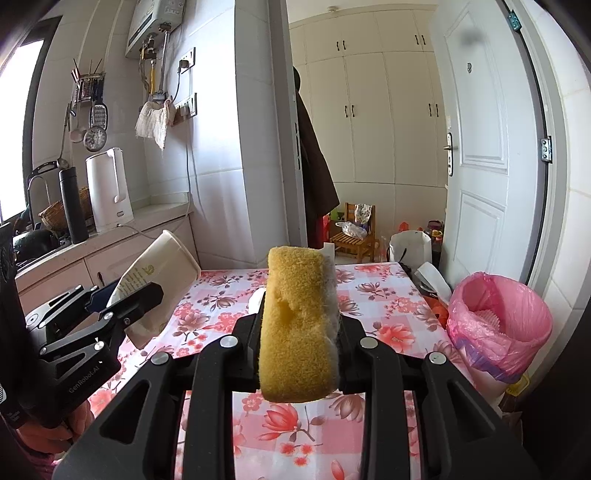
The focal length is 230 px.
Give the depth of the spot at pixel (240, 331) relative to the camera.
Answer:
The spot at pixel (240, 331) appears at a camera distance of 8.8 centimeters.
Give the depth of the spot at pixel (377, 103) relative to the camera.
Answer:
The spot at pixel (377, 103) appears at a camera distance of 180.7 centimeters.
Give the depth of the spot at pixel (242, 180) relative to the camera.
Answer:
The spot at pixel (242, 180) appears at a camera distance of 63.0 centimeters.
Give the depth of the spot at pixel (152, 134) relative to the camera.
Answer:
The spot at pixel (152, 134) appears at a camera distance of 66.1 centimeters.
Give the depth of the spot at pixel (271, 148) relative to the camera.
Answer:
The spot at pixel (271, 148) appears at a camera distance of 71.1 centimeters.
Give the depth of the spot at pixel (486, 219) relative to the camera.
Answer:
The spot at pixel (486, 219) appears at a camera distance of 82.8 centimeters.
